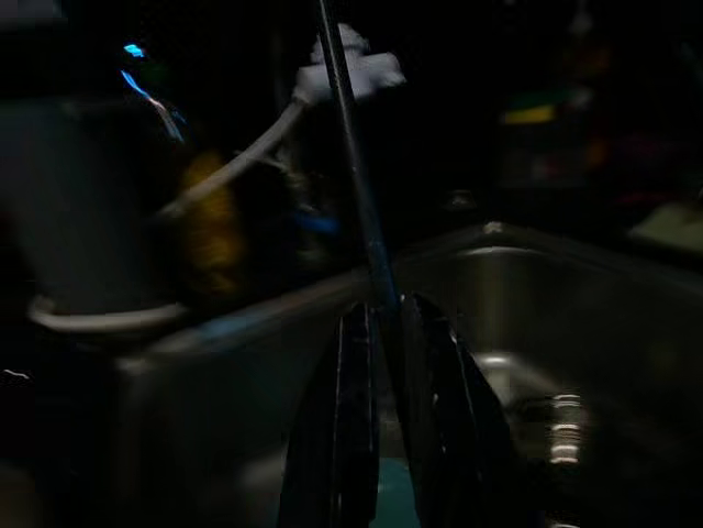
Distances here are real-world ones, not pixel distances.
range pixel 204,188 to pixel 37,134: 5.9 inches
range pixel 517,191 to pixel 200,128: 17.8 inches
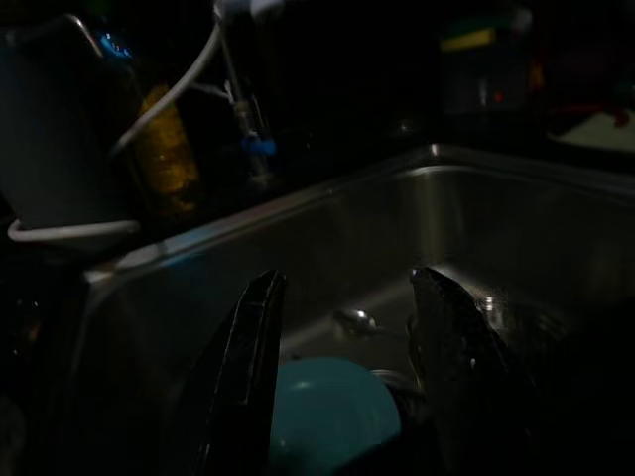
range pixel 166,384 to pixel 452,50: 23.6 inches
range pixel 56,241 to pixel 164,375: 7.4 inches
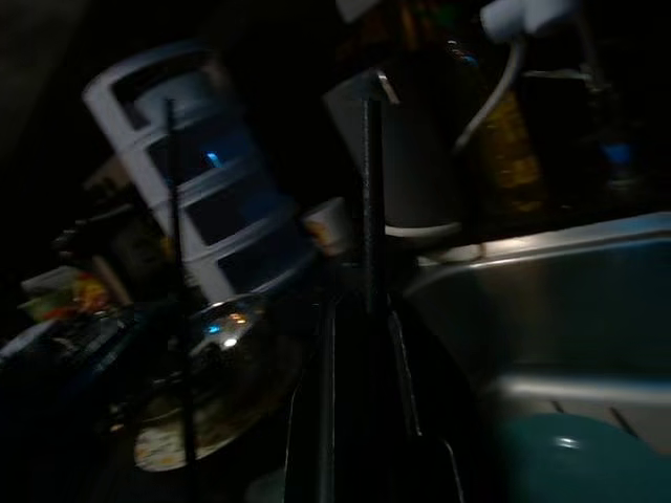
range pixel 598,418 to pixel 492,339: 5.1 inches
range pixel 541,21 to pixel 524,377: 14.7 inches
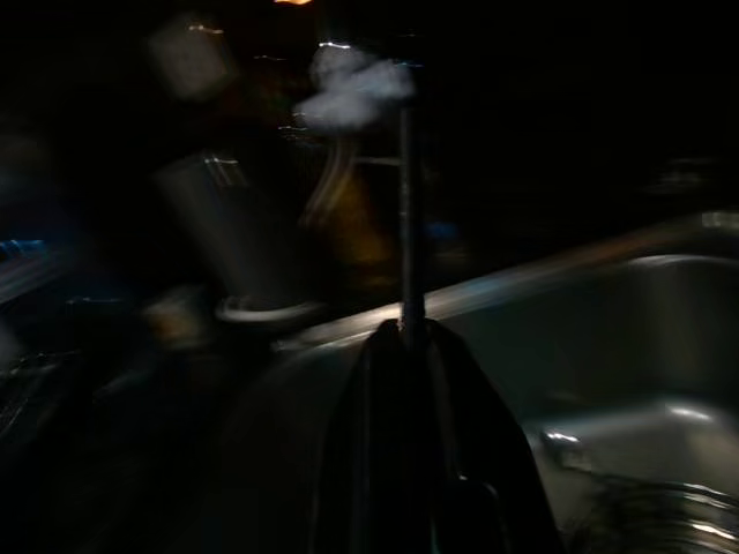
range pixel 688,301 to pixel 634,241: 2.7 inches
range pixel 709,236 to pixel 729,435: 7.1 inches
